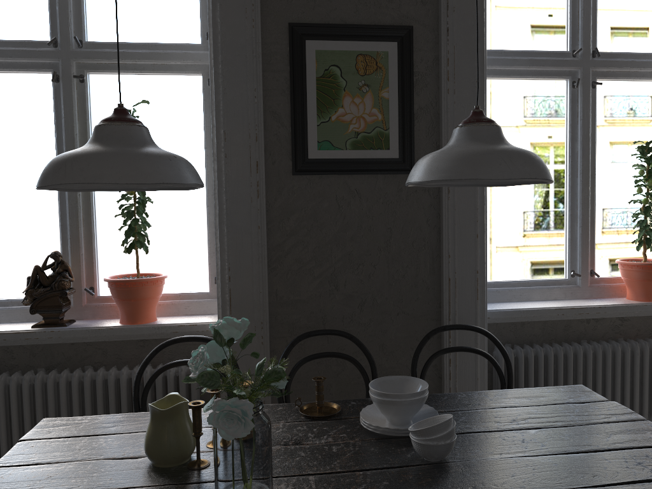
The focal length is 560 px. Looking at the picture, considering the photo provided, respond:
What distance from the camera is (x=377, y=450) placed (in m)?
1.55

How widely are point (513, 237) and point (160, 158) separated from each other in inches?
231

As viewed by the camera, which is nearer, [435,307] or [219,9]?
[219,9]

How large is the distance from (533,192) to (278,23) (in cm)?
501

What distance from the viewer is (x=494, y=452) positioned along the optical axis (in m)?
1.53

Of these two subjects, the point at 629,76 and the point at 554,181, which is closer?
the point at 629,76

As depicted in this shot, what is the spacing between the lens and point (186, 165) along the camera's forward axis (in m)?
1.33

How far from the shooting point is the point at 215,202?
7.57 ft

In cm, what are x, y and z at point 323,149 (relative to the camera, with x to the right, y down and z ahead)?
(-11, -39, 235)

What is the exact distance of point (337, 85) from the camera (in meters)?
2.34

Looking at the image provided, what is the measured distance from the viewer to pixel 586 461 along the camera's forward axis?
57.8 inches

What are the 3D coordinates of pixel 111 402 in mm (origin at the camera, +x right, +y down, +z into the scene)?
(-1022, 673, 2408)

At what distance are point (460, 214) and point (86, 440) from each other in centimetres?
163

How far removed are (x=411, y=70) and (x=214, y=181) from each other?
3.08 feet

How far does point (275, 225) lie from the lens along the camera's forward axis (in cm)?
235

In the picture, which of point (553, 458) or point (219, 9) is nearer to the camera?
point (553, 458)

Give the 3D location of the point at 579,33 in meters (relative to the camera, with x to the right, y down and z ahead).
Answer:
(1.17, -1.08, 2.88)

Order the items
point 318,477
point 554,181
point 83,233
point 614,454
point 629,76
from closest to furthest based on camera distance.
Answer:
1. point 318,477
2. point 614,454
3. point 83,233
4. point 629,76
5. point 554,181

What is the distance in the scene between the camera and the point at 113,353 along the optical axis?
2.50m

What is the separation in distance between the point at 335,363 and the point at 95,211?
1338 mm

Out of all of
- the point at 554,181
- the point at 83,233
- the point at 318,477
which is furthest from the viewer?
the point at 554,181

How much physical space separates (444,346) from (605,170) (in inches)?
206

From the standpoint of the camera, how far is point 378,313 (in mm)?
2430
